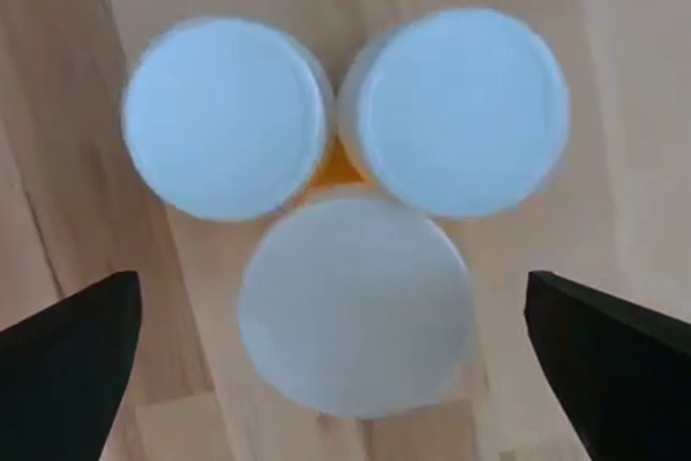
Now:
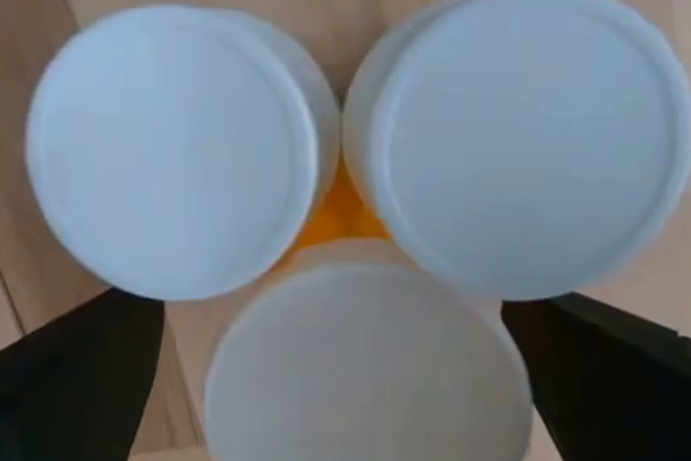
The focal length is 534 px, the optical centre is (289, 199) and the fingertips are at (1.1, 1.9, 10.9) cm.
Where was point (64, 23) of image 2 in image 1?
[108, 34]
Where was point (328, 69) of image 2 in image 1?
[328, 69]
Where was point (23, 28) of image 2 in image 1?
[75, 38]
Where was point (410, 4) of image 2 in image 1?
[385, 17]
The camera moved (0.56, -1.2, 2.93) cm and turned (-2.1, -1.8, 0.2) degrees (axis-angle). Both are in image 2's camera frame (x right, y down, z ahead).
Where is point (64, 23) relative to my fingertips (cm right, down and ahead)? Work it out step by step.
In image 1: (108, 34)
Lens distortion: small
With the camera's turn undone = (108, 34) rotated by (2.1, 1.8, -0.2) degrees = (124, 15)
Parallax in x = 124 - 64 = 60 px
Pixels from centre = 124 - 289 = -165 px
Depth = (focal length · move right - pixels from centre · move ahead) / parallax = (534 · 0.56 - (-165) · 2.93) / 60 = (299.04 - (-483.45)) / 60 = 782.49 / 60 = 13.0 cm
Right of the camera = (x - centre x) · depth / focal length = (64 - 289) · 13.0 / 534 = -5.5 cm
Down from the camera = (y - centre y) · depth / focal length = (23 - 199) · 13.0 / 534 = -4.3 cm
From the fingertips = (right, down, depth) - fingertips = (-5.5, -4.3, 13.0) - (1.1, 1.9, 10.9) = (-6.6, -6.2, 2.1) cm
Is that point where the fingertips would close? no
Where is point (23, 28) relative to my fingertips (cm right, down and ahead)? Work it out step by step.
In image 1: (75, 38)
Lens distortion: small
With the camera's turn undone = (75, 38) rotated by (2.1, 1.8, -0.2) degrees = (91, 19)
Parallax in x = 91 - 23 = 68 px
Pixels from centre = 91 - 289 = -198 px
Depth = (focal length · move right - pixels from centre · move ahead) / parallax = (534 · 0.56 - (-198) · 2.93) / 68 = (299.04 - (-580.14)) / 68 = 879.18 / 68 = 12.9 cm
Right of the camera = (x - centre x) · depth / focal length = (23 - 289) · 12.9 / 534 = -6.4 cm
Down from the camera = (y - centre y) · depth / focal length = (28 - 199) · 12.9 / 534 = -4.1 cm
From the fingertips = (right, down, depth) - fingertips = (-6.4, -4.1, 12.9) - (1.1, 1.9, 10.9) = (-7.5, -6.0, 2.0) cm
Is that point where the fingertips would close? no
